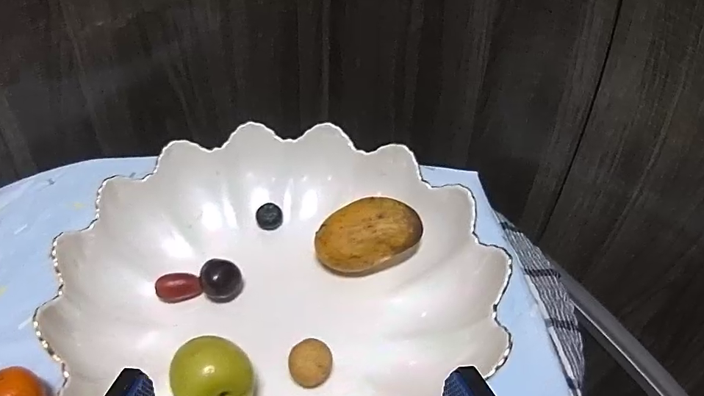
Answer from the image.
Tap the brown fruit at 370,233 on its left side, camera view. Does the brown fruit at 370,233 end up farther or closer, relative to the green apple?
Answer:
Farther.
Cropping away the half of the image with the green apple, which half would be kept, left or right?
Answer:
Right.
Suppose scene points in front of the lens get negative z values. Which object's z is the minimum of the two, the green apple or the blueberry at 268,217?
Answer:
The blueberry.
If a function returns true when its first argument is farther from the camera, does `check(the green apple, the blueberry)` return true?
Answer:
No.
